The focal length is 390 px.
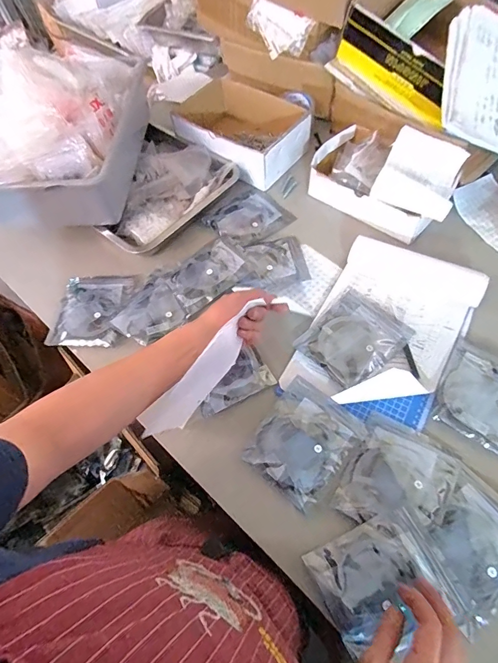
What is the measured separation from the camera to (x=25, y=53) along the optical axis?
657 millimetres

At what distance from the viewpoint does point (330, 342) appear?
0.608 m

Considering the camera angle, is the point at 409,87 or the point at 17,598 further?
the point at 409,87

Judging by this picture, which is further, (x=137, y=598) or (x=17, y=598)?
(x=137, y=598)

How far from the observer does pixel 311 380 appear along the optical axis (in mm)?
592

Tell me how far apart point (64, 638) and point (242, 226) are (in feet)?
2.180

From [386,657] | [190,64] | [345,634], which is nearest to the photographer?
[386,657]

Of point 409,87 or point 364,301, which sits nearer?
point 364,301

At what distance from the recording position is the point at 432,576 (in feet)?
1.466

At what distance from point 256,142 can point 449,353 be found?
2.052 ft

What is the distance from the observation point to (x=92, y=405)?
413 mm

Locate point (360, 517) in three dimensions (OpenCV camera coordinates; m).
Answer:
(0.141, 0.235, 0.486)

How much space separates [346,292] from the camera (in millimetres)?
661

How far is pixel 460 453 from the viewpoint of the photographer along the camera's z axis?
1.721 ft

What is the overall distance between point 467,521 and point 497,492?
6.3cm

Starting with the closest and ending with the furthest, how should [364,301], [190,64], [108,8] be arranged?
[364,301] → [190,64] → [108,8]

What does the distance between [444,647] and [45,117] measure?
2.733 ft

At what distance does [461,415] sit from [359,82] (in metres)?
0.673

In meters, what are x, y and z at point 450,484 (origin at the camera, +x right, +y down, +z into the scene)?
(0.261, 0.198, 0.501)

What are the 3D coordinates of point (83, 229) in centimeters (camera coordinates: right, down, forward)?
(-33.0, -20.4, 76.9)

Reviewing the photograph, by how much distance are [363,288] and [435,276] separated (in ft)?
0.389

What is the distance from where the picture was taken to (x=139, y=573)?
280 mm

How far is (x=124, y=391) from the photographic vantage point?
1.414 ft
